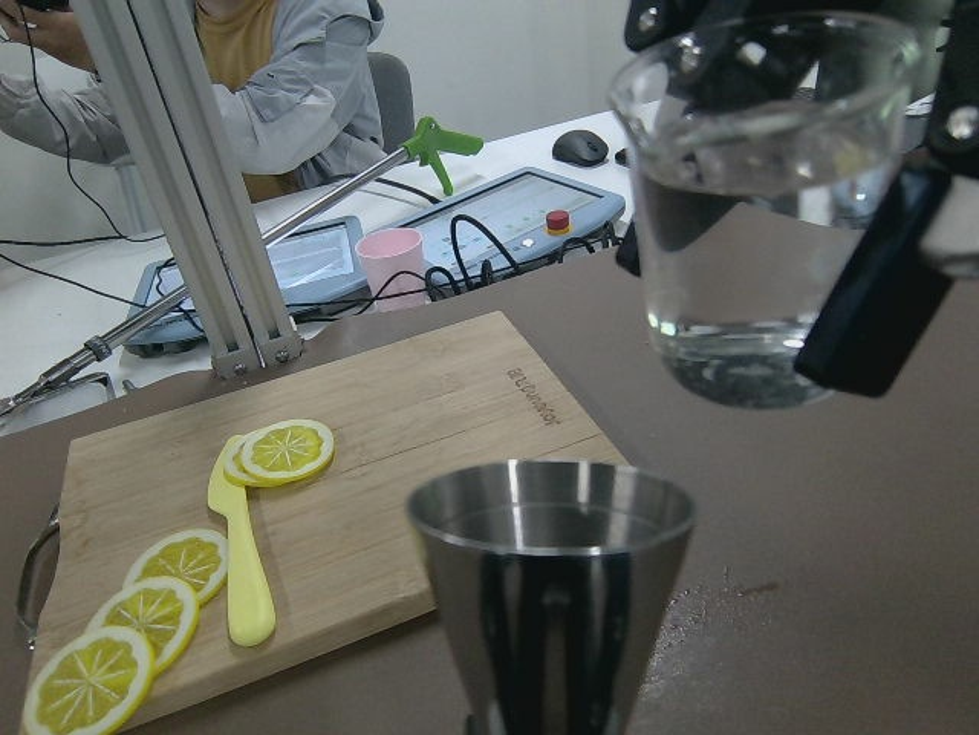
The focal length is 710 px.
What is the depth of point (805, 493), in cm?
39.9
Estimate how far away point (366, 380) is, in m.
0.514
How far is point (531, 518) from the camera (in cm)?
12.4
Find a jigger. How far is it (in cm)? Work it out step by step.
Position in the image: (552, 559)
Edges: (435, 597), (669, 597)
Apparent span = 669 - 435 = 234 px
Physical span ≈ 3.2 cm
Depth = focal length × physical span / apparent span = 710 × 3.2 / 234 = 9.7 cm
